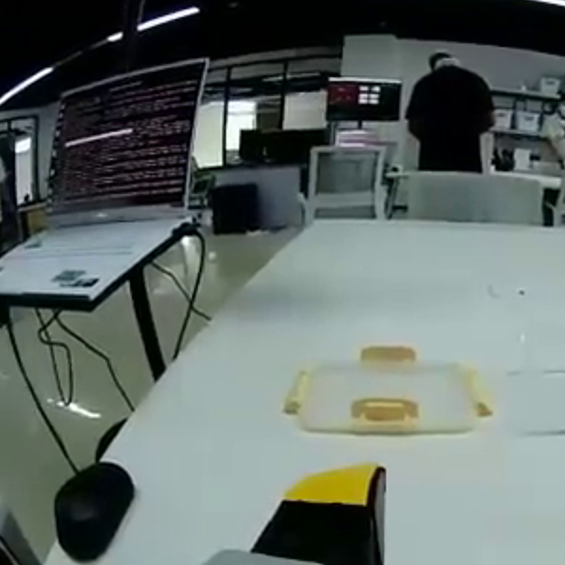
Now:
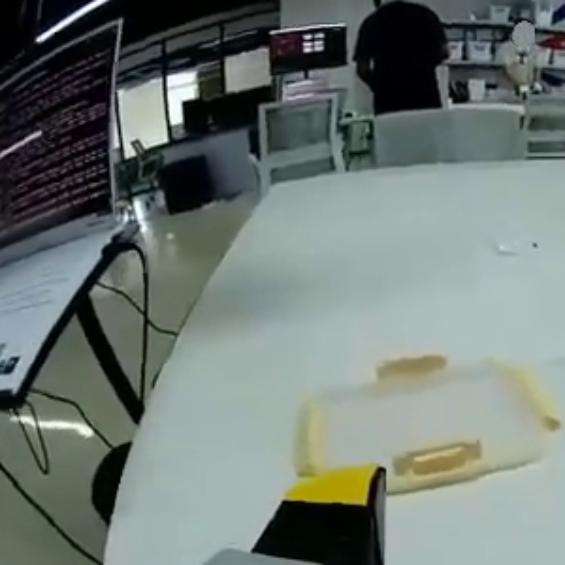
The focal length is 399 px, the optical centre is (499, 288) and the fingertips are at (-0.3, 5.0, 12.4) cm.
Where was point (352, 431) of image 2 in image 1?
[332, 390]
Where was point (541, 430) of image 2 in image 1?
[473, 413]
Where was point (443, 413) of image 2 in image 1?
[401, 387]
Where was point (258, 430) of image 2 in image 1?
[262, 384]
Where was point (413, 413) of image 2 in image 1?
[380, 384]
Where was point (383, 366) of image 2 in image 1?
[366, 349]
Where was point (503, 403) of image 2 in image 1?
[452, 392]
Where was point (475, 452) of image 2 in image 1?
[413, 411]
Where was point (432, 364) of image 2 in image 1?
[404, 354]
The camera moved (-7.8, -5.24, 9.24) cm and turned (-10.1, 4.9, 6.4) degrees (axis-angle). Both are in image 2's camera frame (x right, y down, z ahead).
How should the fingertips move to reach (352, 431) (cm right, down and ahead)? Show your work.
Same point in image 1: (332, 390)
Lens distortion: large, but it has little effect on this depth
Without the rotation = (332, 390) rotated by (10.1, -4.9, -6.4) degrees = (306, 340)
Parallax in y = 340 - 431 = -91 px
Pixels from centre = 340 - 288 = 52 px
Depth = (focal length * move down - pixels from centre * move ahead) / parallax = (399 * (-5.24) - 52 * 9.24) / (-91) = (-2090.76 - 480.48) / (-91) = -2571.24 / (-91) = 28.3 cm
Right of the camera: about -11.5 cm
Down from the camera: about 11.2 cm
From the fingertips = (right, down, depth) - fingertips = (-11.5, 11.2, 28.3) - (-0.3, 5.0, 12.4) = (-11.2, 6.2, 15.9) cm
Is that point where the fingertips would close? no
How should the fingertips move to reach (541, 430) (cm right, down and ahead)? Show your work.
Same point in image 1: (473, 413)
Lens distortion: small
Without the rotation = (473, 413) rotated by (10.1, -4.9, -6.4) degrees = (450, 344)
Parallax in x = 450 - 541 = -91 px
Pixels from centre = 450 - 499 = -49 px
Depth = (focal length * move right - pixels from centre * move ahead) / parallax = (399 * (-7.8) - (-49) * 9.24) / (-91) = (-3112.2 - (-452.76)) / (-91) = -2659.44 / (-91) = 29.2 cm
Right of the camera: about 3.2 cm
Down from the camera: about 10.9 cm
From the fingertips = (right, down, depth) - fingertips = (3.2, 10.9, 29.2) - (-0.3, 5.0, 12.4) = (3.5, 5.9, 16.8) cm
Is that point where the fingertips would close? no
